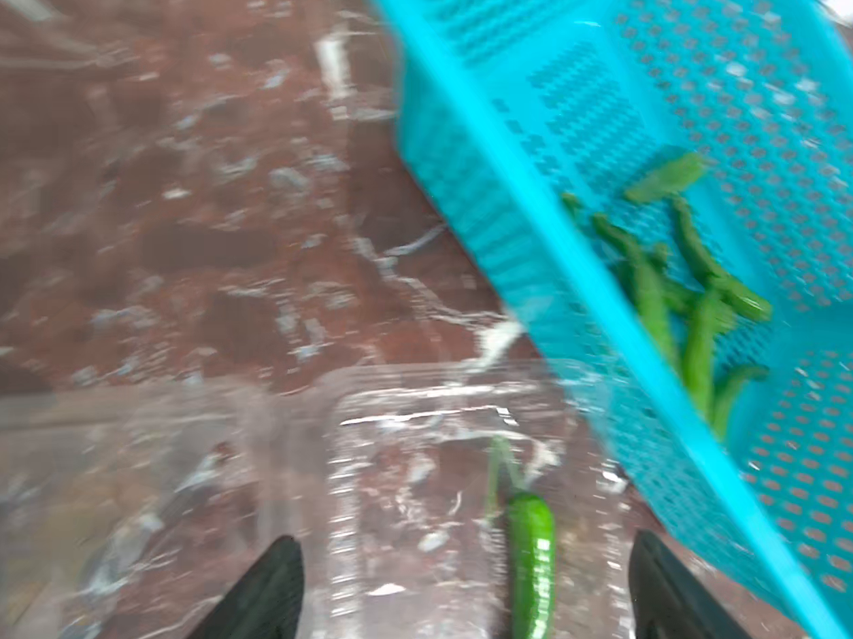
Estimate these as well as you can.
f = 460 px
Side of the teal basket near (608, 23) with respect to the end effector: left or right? right
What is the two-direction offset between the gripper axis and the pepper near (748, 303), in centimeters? right: 19.7 cm and down: 6.2 cm
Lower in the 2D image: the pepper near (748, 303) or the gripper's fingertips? the gripper's fingertips
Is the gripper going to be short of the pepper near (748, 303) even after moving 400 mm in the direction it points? no
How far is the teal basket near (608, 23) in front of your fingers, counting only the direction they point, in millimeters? 317 mm
